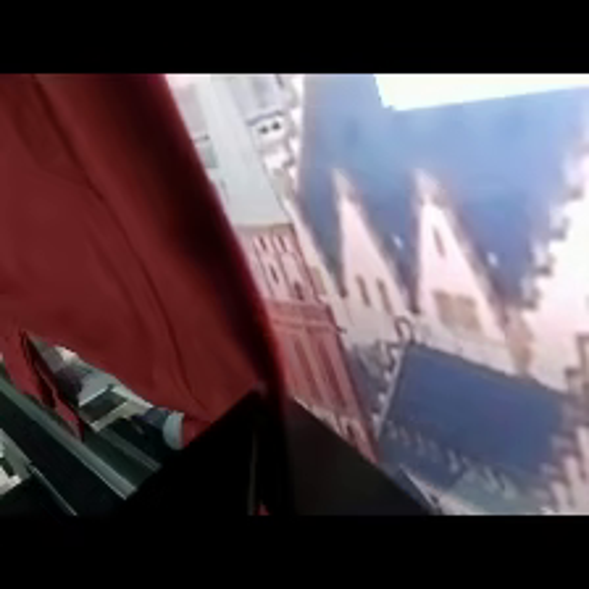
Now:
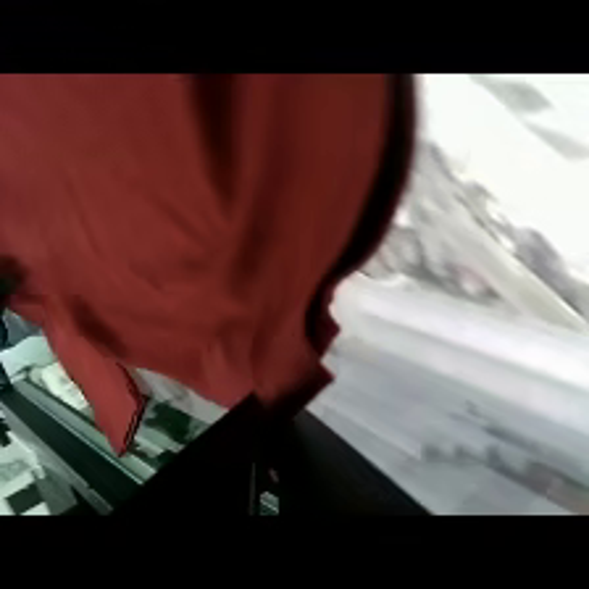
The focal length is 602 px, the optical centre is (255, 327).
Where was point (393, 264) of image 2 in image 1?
moved
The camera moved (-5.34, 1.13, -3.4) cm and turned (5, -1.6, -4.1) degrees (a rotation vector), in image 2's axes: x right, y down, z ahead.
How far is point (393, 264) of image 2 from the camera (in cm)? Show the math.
Same point in image 1: it moved, so can't triangulate
Estimated depth ≈ 21.0 cm
